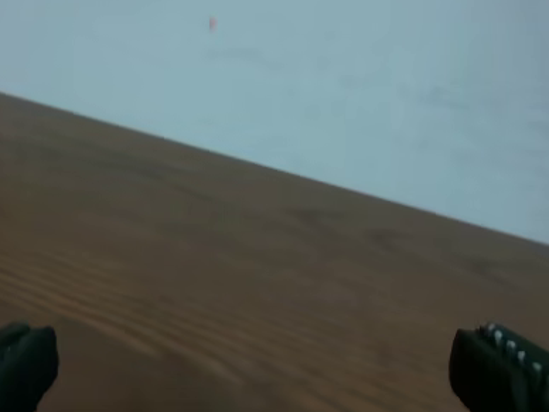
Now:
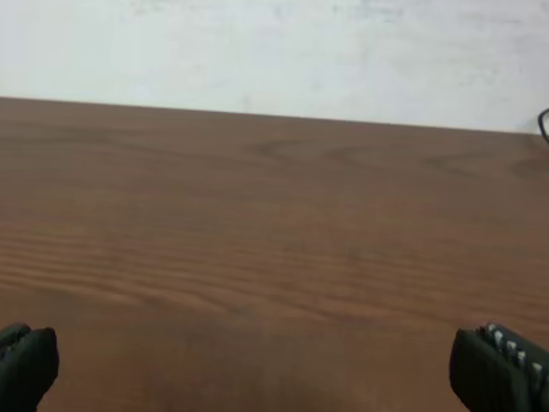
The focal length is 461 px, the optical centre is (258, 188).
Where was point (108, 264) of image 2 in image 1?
[136, 306]
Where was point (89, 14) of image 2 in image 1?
[167, 53]
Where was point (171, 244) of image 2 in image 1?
[202, 299]
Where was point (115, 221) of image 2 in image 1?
[151, 262]
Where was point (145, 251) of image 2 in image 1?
[175, 301]
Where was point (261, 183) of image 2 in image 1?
[300, 252]
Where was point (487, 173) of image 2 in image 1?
[533, 289]
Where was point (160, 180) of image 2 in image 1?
[202, 228]
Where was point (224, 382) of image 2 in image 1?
out of view
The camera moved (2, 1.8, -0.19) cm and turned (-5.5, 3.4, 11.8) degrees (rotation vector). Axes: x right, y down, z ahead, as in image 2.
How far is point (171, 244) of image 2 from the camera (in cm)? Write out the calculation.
Same point in image 1: (202, 299)
Lens distortion: small
Without the rotation = (202, 299) rotated by (5.5, -3.4, -11.8) degrees = (195, 266)
Parallax in x = 195 - 171 = 24 px
Pixels from centre = 195 - 258 = -63 px
Depth = (focal length · move right - pixels from centre · move ahead) / parallax = (461 · 2 - (-63) · (-0.19)) / 24 = (922 - 11.97) / 24 = 910.03 / 24 = 37.9 cm
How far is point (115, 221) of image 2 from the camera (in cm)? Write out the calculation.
Same point in image 1: (151, 262)
Lens distortion: small
Without the rotation = (151, 262) rotated by (5.5, -3.4, -11.8) degrees = (137, 241)
Parallax in x = 137 - 115 = 22 px
Pixels from centre = 137 - 258 = -121 px
Depth = (focal length · move right - pixels from centre · move ahead) / parallax = (461 · 2 - (-121) · (-0.19)) / 22 = (922 - 22.99) / 22 = 899.01 / 22 = 40.9 cm
